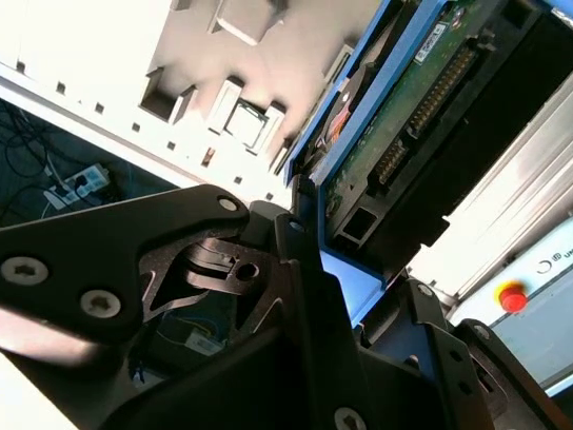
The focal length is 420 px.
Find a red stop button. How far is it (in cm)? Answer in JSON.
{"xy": [513, 299], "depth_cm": 48.1}
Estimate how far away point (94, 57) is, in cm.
40.0
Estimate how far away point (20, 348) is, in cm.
6.3
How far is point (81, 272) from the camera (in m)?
0.071
